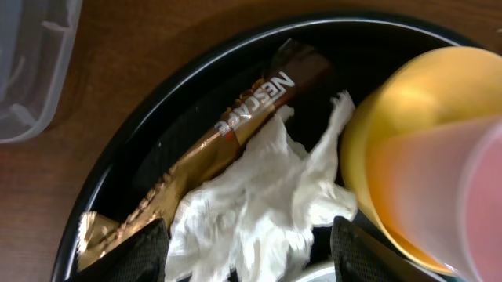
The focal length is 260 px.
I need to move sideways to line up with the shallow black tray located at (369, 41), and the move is eight centimetres to the right.
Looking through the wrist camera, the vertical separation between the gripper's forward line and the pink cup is two centimetres up.
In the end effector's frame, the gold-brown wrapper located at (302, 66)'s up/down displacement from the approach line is five centimetres up.
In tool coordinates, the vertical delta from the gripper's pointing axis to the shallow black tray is six centimetres up.
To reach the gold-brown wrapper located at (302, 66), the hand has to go right.
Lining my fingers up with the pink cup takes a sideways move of seven centimetres to the right.
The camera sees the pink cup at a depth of ten centimetres.
